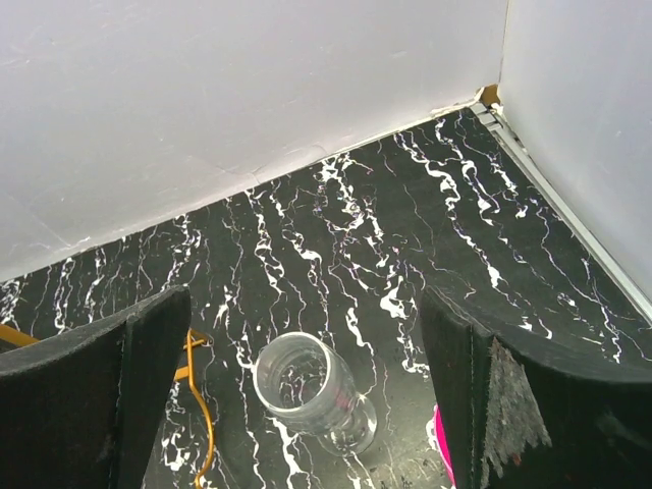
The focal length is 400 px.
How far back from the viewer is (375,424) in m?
0.416

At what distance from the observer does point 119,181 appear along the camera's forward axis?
629mm

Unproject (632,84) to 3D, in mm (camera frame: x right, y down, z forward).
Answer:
(302, -163, 393)

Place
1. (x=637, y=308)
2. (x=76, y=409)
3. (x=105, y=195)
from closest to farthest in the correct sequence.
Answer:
(x=76, y=409), (x=637, y=308), (x=105, y=195)

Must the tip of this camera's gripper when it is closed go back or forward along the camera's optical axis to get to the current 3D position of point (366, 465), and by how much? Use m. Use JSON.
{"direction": "forward", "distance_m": 0.248}

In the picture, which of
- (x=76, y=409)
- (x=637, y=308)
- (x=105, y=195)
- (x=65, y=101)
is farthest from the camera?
(x=105, y=195)

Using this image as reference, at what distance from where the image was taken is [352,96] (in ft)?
2.024

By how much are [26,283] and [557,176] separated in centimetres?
85.6

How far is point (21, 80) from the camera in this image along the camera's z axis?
0.494 metres

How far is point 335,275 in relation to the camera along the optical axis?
531mm

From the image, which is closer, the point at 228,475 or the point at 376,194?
the point at 228,475

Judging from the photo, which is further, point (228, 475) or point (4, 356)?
point (228, 475)

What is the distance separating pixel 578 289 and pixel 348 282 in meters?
0.263

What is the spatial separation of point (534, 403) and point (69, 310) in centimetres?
70.1

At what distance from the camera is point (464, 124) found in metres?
0.628

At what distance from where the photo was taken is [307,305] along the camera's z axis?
517mm

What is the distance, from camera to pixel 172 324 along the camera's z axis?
131 millimetres

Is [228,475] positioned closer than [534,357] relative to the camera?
No

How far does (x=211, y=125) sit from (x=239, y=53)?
0.379 ft

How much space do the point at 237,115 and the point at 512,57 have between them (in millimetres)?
419

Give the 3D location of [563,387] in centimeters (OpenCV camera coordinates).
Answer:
(3.9, 2.3, 6.5)

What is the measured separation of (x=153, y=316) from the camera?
11.5cm

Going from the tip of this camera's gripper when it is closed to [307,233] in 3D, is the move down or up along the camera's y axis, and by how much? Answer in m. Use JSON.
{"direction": "up", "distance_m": 0.038}

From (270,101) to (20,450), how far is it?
1.921 feet

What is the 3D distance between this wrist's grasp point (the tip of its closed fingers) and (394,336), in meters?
0.338

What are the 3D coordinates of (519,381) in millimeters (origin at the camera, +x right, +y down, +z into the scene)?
(38, 27, 79)

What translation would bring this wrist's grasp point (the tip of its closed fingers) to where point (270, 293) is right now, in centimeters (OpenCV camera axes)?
(-6.8, 4.5, 39.2)
